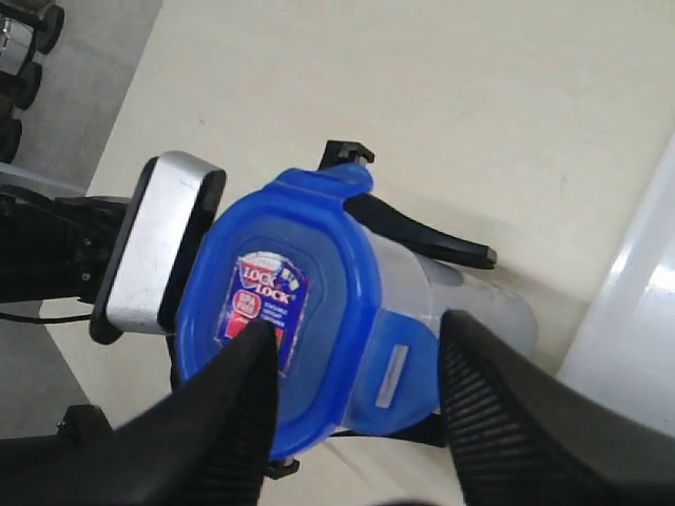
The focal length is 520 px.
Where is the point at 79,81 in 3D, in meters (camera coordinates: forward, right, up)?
(2.738, -1.340, 0.789)

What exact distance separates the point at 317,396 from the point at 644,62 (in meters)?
0.26

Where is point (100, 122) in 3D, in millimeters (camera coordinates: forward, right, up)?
(2472, -1112, 519)

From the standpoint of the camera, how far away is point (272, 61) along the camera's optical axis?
50.8 centimetres

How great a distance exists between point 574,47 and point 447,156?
9.7 centimetres

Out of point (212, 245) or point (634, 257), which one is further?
point (634, 257)

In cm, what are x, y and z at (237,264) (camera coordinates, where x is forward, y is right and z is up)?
(19.6, -3.7, -1.2)

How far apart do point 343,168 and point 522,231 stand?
150 millimetres

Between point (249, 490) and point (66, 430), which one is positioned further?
point (66, 430)

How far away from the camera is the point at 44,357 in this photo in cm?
226.7

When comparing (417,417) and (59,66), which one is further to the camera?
(59,66)

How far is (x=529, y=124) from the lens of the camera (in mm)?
321

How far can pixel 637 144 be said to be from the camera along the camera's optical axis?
279 mm

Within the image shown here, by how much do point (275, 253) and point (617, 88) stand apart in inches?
8.90

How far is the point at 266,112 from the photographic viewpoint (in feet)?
1.63

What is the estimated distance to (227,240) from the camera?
0.20 metres

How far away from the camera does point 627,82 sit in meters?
0.29

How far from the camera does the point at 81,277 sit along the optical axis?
1.064ft

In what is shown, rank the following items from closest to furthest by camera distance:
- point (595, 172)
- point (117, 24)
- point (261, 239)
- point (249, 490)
point (249, 490)
point (261, 239)
point (595, 172)
point (117, 24)

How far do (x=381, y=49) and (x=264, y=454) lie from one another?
372 millimetres

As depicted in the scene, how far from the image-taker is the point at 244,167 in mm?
500

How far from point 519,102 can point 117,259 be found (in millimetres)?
252

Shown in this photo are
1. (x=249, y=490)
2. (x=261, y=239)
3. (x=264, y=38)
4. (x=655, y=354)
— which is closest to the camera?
(x=249, y=490)
